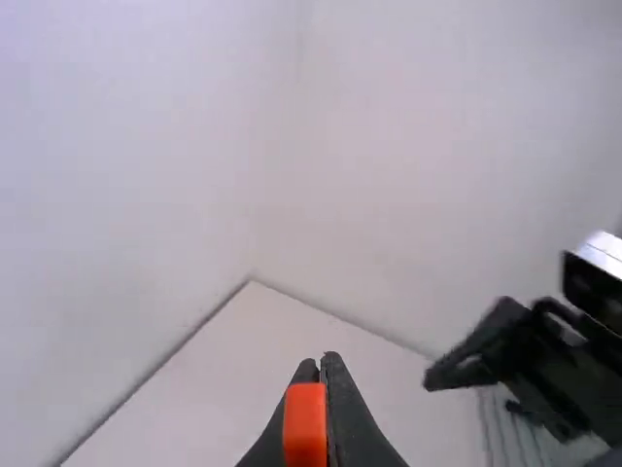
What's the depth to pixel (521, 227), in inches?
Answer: 33.6
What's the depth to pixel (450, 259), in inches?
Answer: 36.5
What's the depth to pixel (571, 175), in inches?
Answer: 31.0
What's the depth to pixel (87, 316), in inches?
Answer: 20.0
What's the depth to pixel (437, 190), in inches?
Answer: 34.7
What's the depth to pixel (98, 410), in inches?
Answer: 24.0
